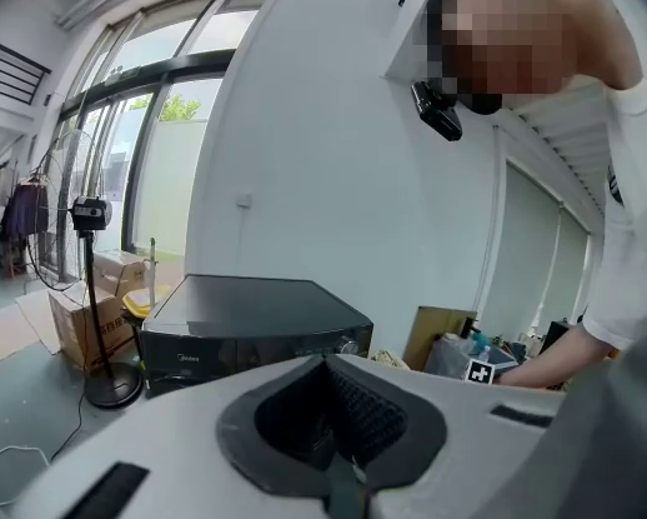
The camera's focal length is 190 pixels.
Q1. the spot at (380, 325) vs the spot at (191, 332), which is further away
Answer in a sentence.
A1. The spot at (380, 325), it's more distant.

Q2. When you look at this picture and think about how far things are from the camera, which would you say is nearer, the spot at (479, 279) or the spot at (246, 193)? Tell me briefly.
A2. The spot at (246, 193).

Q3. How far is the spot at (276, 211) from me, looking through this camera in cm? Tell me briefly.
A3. 116cm from the camera.

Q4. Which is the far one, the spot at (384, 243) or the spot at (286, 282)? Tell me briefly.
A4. Farther: the spot at (384, 243)

